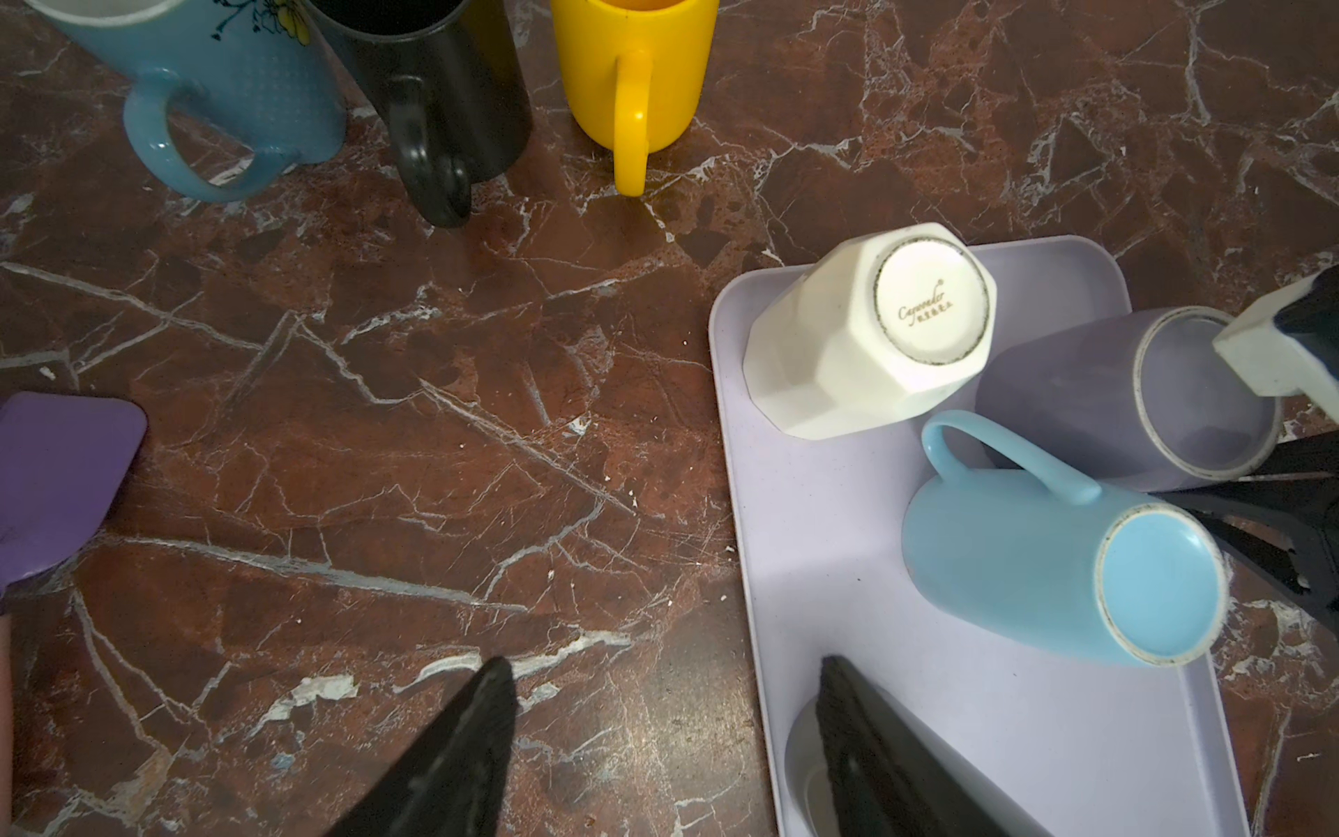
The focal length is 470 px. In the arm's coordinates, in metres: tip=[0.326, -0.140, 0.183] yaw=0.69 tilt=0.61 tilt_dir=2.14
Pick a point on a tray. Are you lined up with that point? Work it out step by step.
Tray: at (1104, 745)
Spot straight below the gripper: (634, 560)
Gap right in the picture: about 0.278 m
Gap up in the picture: about -0.103 m
Picture right, in the arm's axes = (cos(yaw), sin(yaw)) = (cos(0.69), sin(0.69)) = (0.771, 0.637)
Picture up, in the arm's axes = (-sin(yaw), cos(yaw)) = (-0.637, 0.771)
Move = gap right * picture right + gap up * picture up = 0.278 * (0.771, 0.637) + (-0.103) * (-0.637, 0.771) = (0.280, 0.098) m
Goal = tip + move = (0.326, -0.140) + (0.280, 0.098) = (0.606, -0.042) m
Distance to move = sqrt(0.280^2 + 0.098^2) = 0.297 m
Lined up (within 0.02 m)? 0.297 >= 0.02, so no
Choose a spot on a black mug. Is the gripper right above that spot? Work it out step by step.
Black mug: at (425, 54)
Spot straight below the gripper: (634, 560)
Gap right in the picture: about -0.091 m
Gap up in the picture: about 0.204 m
Picture right, in the arm's axes = (cos(yaw), sin(yaw)) = (cos(0.69), sin(0.69)) = (0.771, 0.637)
Picture up, in the arm's axes = (-sin(yaw), cos(yaw)) = (-0.637, 0.771)
Move = gap right * picture right + gap up * picture up = -0.091 * (0.771, 0.637) + 0.204 * (-0.637, 0.771) = (-0.200, 0.099) m
Goal = tip + move = (0.326, -0.140) + (-0.200, 0.099) = (0.126, -0.041) m
Distance to move = sqrt((-0.200)^2 + 0.099^2) = 0.223 m
Lined up (within 0.02 m)? 0.223 >= 0.02, so no
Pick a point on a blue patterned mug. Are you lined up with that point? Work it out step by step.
Blue patterned mug: at (225, 59)
Spot straight below the gripper: (634, 560)
Gap right in the picture: about -0.172 m
Gap up in the picture: about 0.202 m
Picture right, in the arm's axes = (cos(yaw), sin(yaw)) = (cos(0.69), sin(0.69)) = (0.771, 0.637)
Picture up, in the arm's axes = (-sin(yaw), cos(yaw)) = (-0.637, 0.771)
Move = gap right * picture right + gap up * picture up = -0.172 * (0.771, 0.637) + 0.202 * (-0.637, 0.771) = (-0.261, 0.046) m
Goal = tip + move = (0.326, -0.140) + (-0.261, 0.046) = (0.065, -0.094) m
Distance to move = sqrt((-0.261)^2 + 0.046^2) = 0.265 m
Lined up (within 0.02 m)? 0.265 >= 0.02, so no
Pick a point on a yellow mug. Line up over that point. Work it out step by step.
Yellow mug: at (634, 47)
Spot straight below the gripper: (634, 560)
Gap right in the picture: about -0.005 m
Gap up in the picture: about 0.219 m
Picture right, in the arm's axes = (cos(yaw), sin(yaw)) = (cos(0.69), sin(0.69)) = (0.771, 0.637)
Picture up, in the arm's axes = (-sin(yaw), cos(yaw)) = (-0.637, 0.771)
Move = gap right * picture right + gap up * picture up = -0.005 * (0.771, 0.637) + 0.219 * (-0.637, 0.771) = (-0.143, 0.166) m
Goal = tip + move = (0.326, -0.140) + (-0.143, 0.166) = (0.183, 0.026) m
Distance to move = sqrt((-0.143)^2 + 0.166^2) = 0.219 m
Lined up to begin with (within 0.02 m)? 0.219 >= 0.02, so no
